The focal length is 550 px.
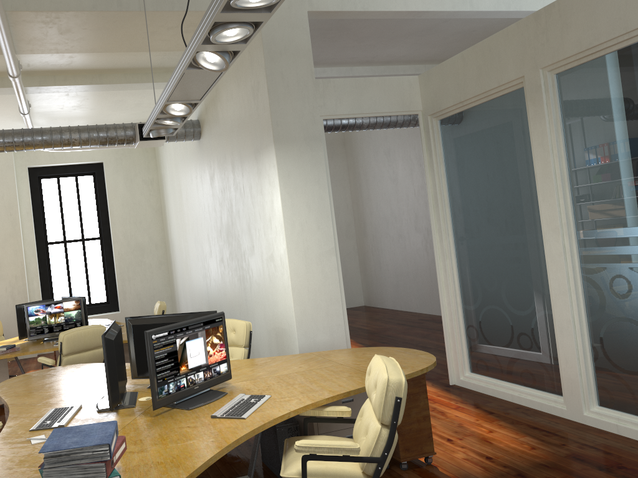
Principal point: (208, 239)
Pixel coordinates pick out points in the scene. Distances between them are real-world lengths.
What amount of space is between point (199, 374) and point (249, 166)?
3.17m

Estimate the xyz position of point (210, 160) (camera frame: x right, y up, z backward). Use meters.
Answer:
(0.02, 1.14, -8.02)

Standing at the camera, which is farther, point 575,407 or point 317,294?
point 317,294

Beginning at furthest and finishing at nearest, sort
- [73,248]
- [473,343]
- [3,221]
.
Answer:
[73,248] > [3,221] > [473,343]

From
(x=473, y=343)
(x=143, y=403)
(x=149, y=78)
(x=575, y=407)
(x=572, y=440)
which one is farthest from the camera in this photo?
(x=149, y=78)

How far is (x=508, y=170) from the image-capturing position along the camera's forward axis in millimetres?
5107

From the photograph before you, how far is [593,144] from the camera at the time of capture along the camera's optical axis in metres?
4.27

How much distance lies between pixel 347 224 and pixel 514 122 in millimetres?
8507

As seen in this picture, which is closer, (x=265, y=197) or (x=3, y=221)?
(x=265, y=197)

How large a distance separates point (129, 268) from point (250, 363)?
24.9ft

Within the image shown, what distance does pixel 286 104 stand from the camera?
568 cm

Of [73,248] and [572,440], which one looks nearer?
[572,440]

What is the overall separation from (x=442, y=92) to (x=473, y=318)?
237cm

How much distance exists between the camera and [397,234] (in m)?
11.8

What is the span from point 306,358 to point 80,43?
4.03 meters

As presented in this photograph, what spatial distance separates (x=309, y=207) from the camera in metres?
5.69

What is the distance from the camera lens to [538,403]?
16.3 feet

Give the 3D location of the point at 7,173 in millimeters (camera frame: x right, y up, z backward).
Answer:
(-4128, 1347, -11321)

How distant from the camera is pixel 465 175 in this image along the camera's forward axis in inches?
223

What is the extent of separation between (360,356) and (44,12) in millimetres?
4203

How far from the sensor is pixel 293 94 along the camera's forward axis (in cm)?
570

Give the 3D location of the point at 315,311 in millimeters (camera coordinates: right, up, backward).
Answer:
(1093, -742, -5645)

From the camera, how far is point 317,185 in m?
5.72
